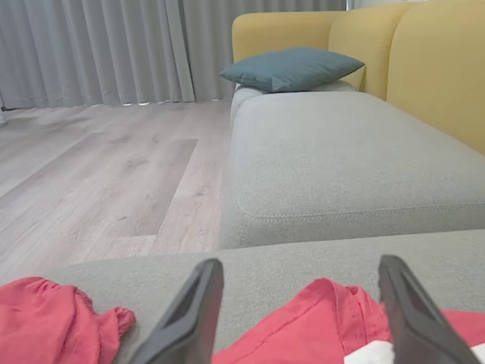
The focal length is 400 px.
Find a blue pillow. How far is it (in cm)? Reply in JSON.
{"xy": [300, 68], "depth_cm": 165.0}
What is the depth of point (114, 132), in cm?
258.6
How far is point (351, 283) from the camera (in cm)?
37.8
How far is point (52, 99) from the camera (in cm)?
346.1
